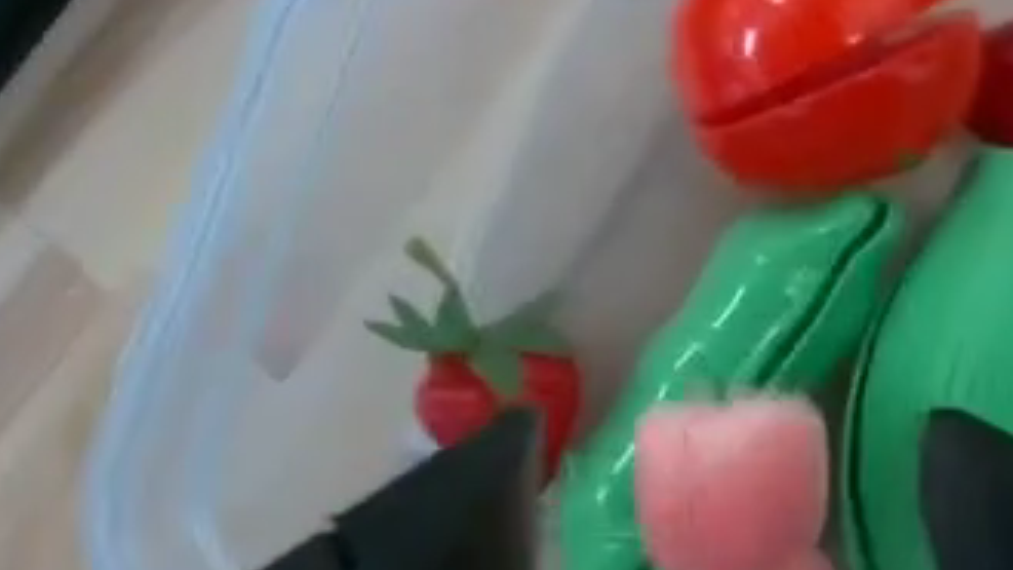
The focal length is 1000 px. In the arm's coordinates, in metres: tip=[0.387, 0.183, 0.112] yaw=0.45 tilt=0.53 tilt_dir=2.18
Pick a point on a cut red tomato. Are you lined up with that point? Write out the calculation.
Cut red tomato: pixel (820, 4)
Going straight down, the gripper lands at: (736, 450)
Offset right in the picture ≈ 0.018 m
Offset up in the picture ≈ 0.083 m
Picture right, in the arm's axes = (cos(yaw), sin(yaw)) = (cos(0.45), sin(0.45)) = (0.900, 0.435)
Picture up, in the arm's axes = (-sin(yaw), cos(yaw)) = (-0.435, 0.900)
Move = offset right × picture right + offset up × picture up = 0.018 × (0.900, 0.435) + 0.083 × (-0.435, 0.900) = (-0.020, 0.083) m
New position = tip + move = (0.387, 0.183) + (-0.020, 0.083) = (0.367, 0.266) m
Length of the move = √((-0.020)² + 0.083²) = 0.085 m
Lined up (within 0.02 m)? 0.085 ≥ 0.02, so no
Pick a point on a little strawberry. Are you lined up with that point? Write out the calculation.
Little strawberry: pixel (475, 371)
Going straight down, the gripper lands at: (736, 450)
Offset right in the picture ≈ -0.055 m
Offset up in the picture ≈ 0.017 m
Picture right, in the arm's axes = (cos(yaw), sin(yaw)) = (cos(0.45), sin(0.45)) = (0.900, 0.435)
Picture up, in the arm's axes = (-sin(yaw), cos(yaw)) = (-0.435, 0.900)
Move = offset right × picture right + offset up × picture up = -0.055 × (0.900, 0.435) + 0.017 × (-0.435, 0.900) = (-0.057, -0.009) m
New position = tip + move = (0.387, 0.183) + (-0.057, -0.009) = (0.330, 0.174) m
Length of the move = √((-0.057)² + (-0.009)²) = 0.058 m
Lined up (within 0.02 m)? 0.058 ≥ 0.02, so no
